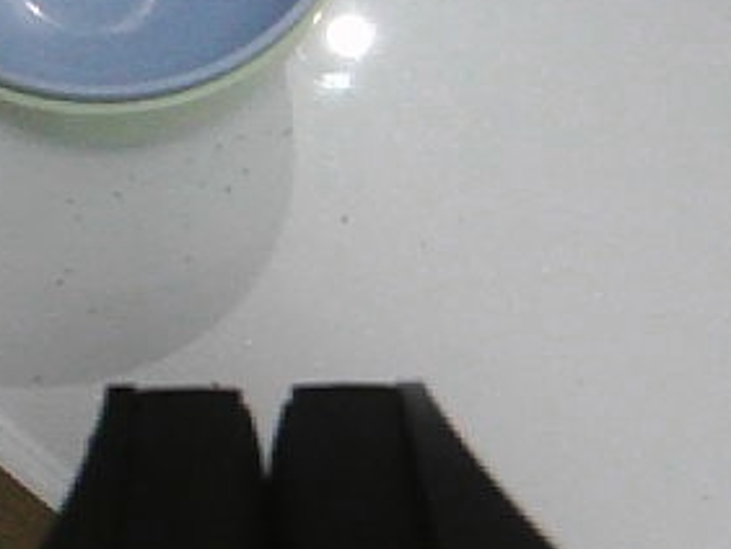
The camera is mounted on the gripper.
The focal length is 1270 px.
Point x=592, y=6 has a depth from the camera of 411 millimetres.
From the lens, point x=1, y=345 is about 340 millimetres away.
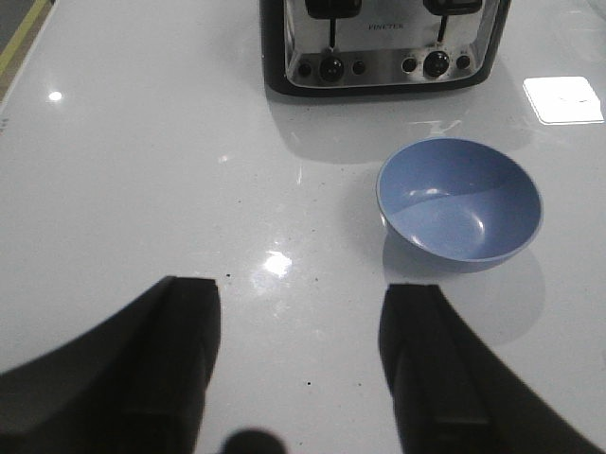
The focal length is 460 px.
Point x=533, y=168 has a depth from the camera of 479 millimetres.
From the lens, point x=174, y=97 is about 562 millimetres away.
